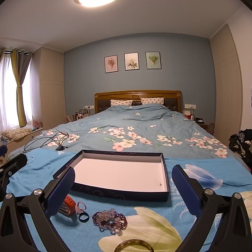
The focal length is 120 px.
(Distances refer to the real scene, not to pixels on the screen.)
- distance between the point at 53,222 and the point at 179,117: 173 cm
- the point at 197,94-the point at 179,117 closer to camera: the point at 179,117
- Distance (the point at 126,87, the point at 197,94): 151 cm
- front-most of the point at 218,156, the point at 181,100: the point at 218,156
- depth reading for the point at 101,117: 169 cm
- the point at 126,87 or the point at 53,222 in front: the point at 53,222
